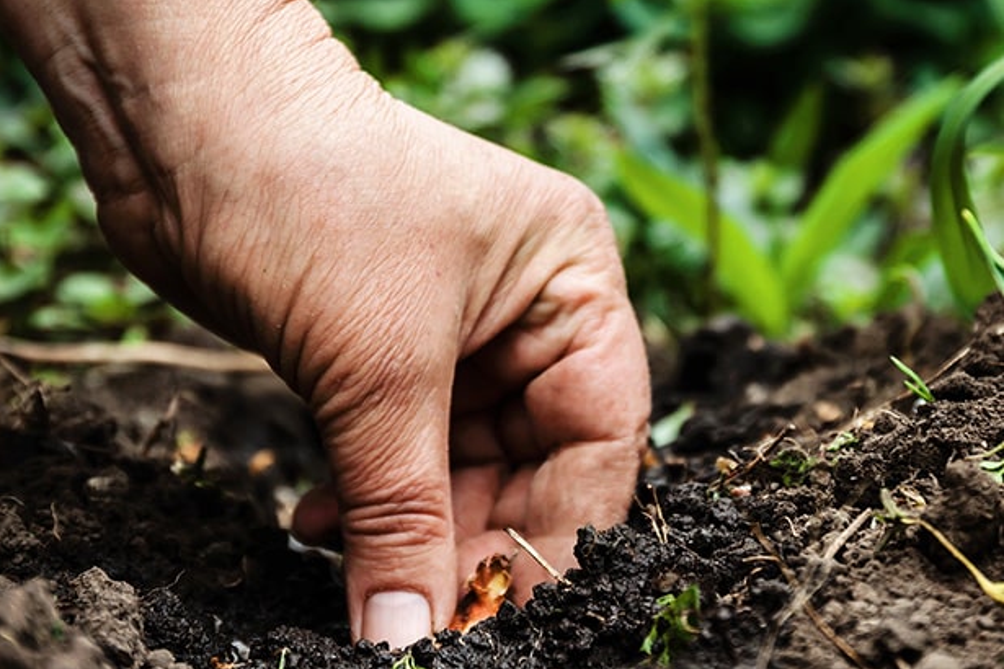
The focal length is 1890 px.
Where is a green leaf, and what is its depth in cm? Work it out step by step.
Position in the image: (856, 186)
Edges: (782, 289), (942, 80)
Apparent size = sqrt((942 - 782)**2 + (289 - 80)**2) = 263 px
True size ~ 7.5 cm
Depth = focal length * true size / apparent size = 1890 * 7.5 / 263 = 53.9 cm
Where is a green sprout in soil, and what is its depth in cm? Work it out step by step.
Position in the image: (673, 625)
Edges: (657, 660), (694, 586)
Apparent size = sqrt((694 - 657)**2 + (660 - 586)**2) = 83 px
True size ~ 1.5 cm
Depth = focal length * true size / apparent size = 1890 * 1.5 / 83 = 34.2 cm
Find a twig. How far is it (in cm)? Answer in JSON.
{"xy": [129, 356], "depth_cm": 53.8}
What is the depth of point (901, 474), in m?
0.356
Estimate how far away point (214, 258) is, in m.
0.371
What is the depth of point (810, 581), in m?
0.333
